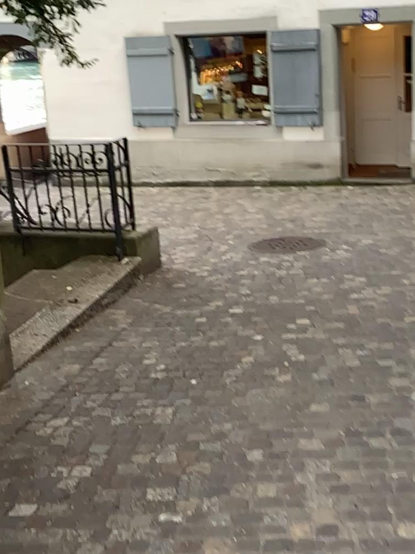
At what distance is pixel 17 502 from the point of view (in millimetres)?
3492

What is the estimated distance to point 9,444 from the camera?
158 inches

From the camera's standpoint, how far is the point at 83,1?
4.20m

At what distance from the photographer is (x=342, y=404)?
4.14 meters

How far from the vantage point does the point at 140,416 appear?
425 cm

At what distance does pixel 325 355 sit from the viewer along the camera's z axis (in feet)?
16.0

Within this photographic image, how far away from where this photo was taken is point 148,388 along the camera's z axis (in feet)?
15.2

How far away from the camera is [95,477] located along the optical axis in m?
3.64
